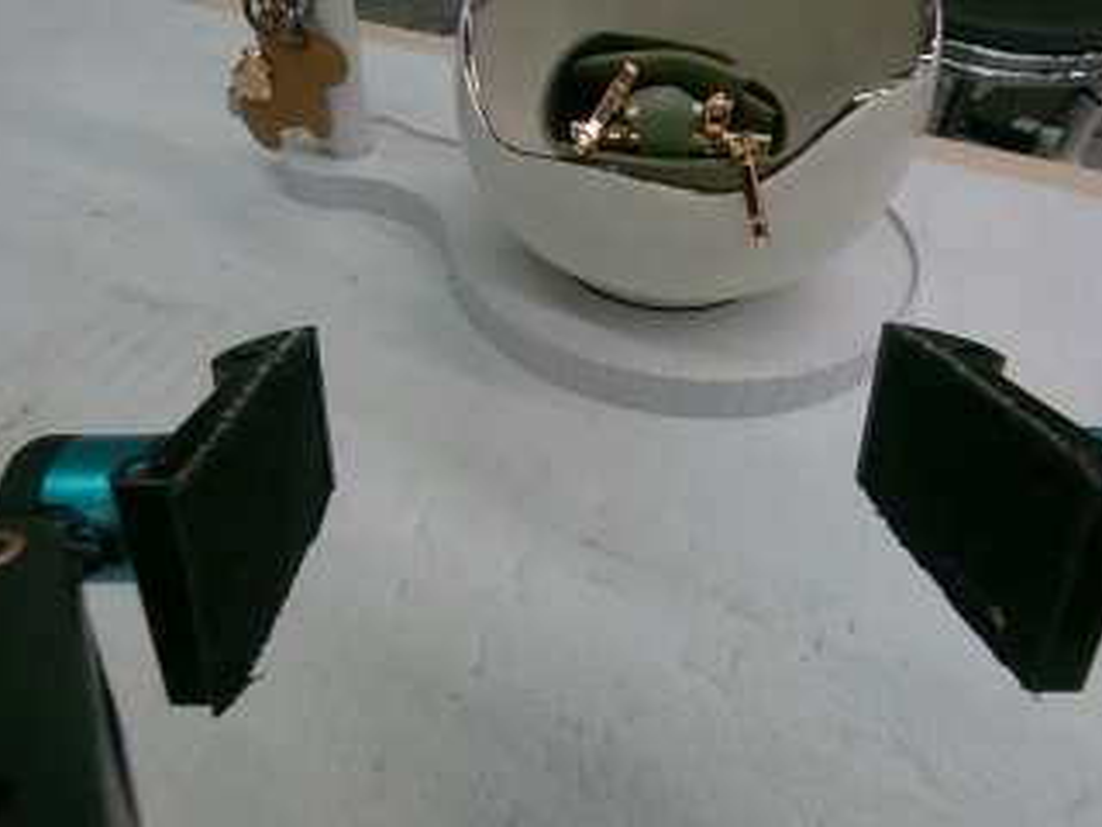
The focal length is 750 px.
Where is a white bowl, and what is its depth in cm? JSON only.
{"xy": [652, 239], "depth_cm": 19.1}
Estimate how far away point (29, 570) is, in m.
0.06
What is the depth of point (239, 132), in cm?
34.9
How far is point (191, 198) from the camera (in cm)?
30.6
